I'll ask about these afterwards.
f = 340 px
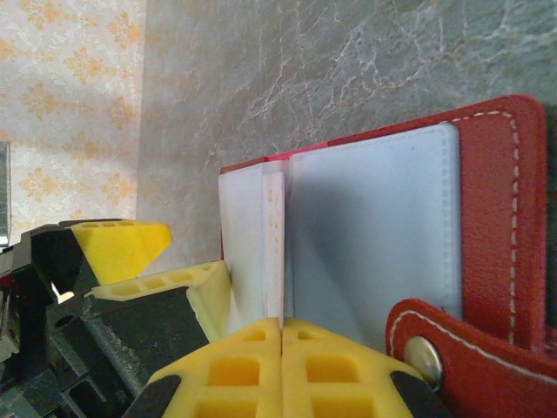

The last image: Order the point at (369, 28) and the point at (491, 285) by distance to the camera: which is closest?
The point at (491, 285).
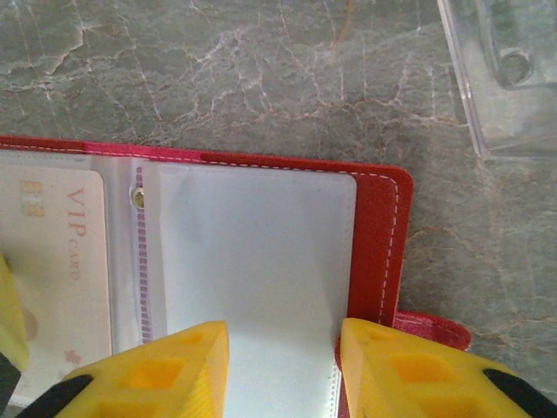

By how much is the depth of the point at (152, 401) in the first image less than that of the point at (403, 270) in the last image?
0.039 meters.
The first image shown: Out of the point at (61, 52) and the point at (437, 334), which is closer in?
The point at (437, 334).
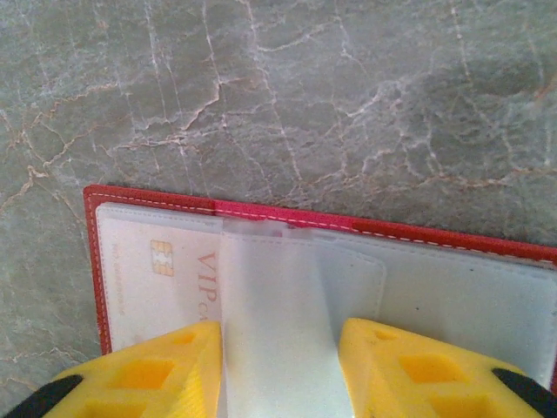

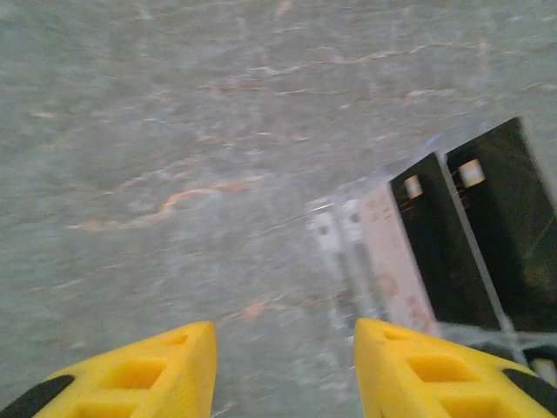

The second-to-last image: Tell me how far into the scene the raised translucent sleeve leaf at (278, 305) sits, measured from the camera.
Around 0.096 meters.
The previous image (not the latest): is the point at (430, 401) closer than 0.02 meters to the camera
No.
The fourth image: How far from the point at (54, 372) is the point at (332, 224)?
Around 0.269 meters.
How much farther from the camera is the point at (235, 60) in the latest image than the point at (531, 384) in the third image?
0.239 meters.
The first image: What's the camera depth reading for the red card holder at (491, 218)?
Around 0.062 meters.
